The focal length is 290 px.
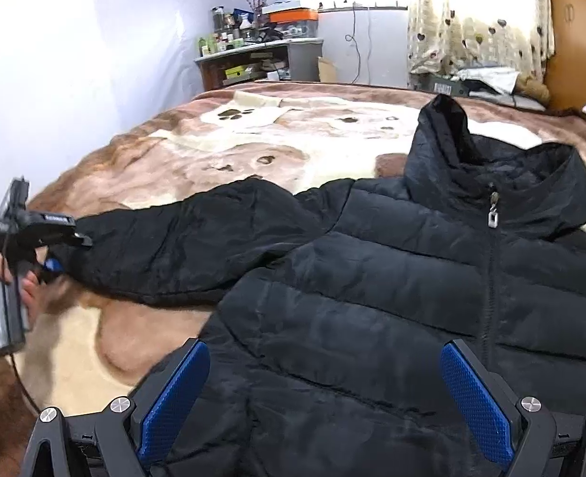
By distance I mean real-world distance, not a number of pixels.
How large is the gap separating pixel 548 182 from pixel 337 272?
30.2 cm

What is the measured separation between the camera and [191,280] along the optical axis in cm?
29.3

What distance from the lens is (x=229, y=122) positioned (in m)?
0.777

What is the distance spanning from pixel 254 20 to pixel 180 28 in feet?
1.669

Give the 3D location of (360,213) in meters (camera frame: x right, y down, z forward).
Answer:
(0.072, -0.027, 0.311)

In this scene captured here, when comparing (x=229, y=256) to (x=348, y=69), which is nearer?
(x=229, y=256)

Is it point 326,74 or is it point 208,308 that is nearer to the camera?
point 208,308

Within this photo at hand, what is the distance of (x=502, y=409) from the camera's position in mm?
56

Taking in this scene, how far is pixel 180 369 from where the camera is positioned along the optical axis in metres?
0.089

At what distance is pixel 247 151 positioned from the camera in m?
0.575

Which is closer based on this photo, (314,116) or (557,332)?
(557,332)

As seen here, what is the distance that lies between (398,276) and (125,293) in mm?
304

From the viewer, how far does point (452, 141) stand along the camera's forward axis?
1.173ft

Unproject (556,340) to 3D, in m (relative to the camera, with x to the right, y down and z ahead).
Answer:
(0.216, 0.080, 0.158)

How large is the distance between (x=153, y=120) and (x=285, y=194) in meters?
0.725

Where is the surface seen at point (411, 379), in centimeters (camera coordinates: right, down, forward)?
(7.8, 9.3, 16.8)

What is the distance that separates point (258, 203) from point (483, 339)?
26.2 centimetres

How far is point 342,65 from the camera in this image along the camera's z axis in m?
1.702

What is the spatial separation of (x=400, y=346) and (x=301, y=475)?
112mm

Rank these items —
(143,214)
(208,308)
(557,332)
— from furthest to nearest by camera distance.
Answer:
(143,214), (208,308), (557,332)

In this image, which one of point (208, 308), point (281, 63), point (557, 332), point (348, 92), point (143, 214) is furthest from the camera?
point (281, 63)

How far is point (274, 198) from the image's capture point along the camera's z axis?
330mm

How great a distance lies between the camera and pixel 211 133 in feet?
2.324
